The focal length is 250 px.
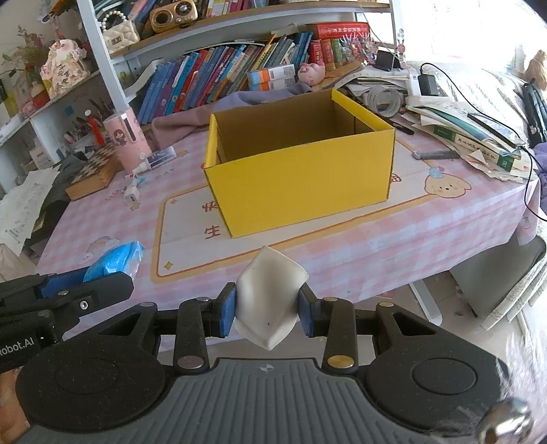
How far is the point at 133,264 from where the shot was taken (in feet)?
0.511

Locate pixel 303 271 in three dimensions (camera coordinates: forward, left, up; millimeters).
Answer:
(137, -21, -24)

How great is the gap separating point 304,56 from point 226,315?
878 mm

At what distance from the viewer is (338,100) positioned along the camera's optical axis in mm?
409

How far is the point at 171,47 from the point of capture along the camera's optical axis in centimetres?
73.9

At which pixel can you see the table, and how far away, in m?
(393,246), 0.324 m

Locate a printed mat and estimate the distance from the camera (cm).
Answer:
(178,232), 39.2 cm

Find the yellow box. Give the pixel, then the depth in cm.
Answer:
(301, 184), 31.0 cm

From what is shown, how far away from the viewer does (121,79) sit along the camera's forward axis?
668 mm

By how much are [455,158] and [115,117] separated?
0.747 metres

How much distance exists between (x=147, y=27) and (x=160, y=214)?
62.1 cm

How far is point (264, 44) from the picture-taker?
0.661 meters

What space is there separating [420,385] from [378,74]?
771 millimetres

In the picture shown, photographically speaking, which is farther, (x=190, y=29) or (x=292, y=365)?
(x=190, y=29)

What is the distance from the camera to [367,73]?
0.593 metres

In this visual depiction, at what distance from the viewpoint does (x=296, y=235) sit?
342 millimetres

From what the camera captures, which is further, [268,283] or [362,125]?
[362,125]

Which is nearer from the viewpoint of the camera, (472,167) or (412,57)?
(472,167)

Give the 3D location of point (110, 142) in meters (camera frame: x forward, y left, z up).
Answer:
(0.739, 0.541, 0.296)

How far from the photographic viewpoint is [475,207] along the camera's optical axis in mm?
314

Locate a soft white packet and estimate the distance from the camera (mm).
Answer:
(268, 295), 131 mm
